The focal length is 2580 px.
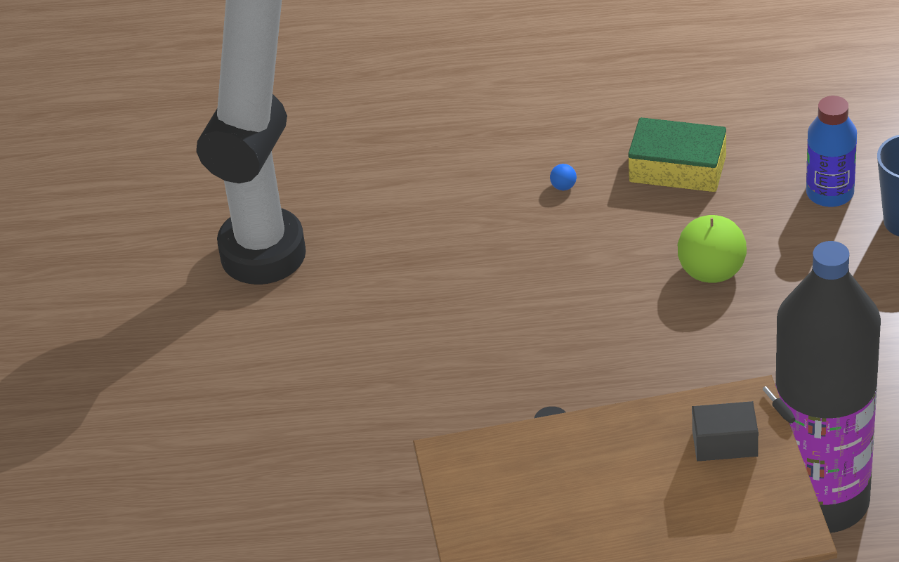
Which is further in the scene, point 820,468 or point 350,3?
point 350,3

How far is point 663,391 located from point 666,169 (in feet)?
0.95

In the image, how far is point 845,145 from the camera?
2.58m

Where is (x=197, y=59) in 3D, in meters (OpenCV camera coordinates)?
(-0.282, -0.248, 2.883)

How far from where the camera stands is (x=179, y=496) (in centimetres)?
242.5

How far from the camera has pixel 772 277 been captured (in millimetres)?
2572

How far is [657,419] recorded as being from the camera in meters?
2.03

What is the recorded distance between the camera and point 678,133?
2674mm

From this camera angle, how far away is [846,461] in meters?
2.27

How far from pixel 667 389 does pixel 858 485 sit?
0.803 ft

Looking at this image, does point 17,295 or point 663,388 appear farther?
point 17,295

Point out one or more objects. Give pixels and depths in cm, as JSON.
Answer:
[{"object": "block", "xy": [725, 430], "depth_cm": 197.6}, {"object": "ball", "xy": [562, 177], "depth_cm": 266.5}]

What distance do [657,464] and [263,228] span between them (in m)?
0.71

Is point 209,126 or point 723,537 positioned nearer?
point 723,537

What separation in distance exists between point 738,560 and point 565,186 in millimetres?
811

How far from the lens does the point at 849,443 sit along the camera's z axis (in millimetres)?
2254

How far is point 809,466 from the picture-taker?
2276 mm

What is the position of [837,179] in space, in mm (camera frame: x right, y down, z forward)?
(393, -103, 2610)
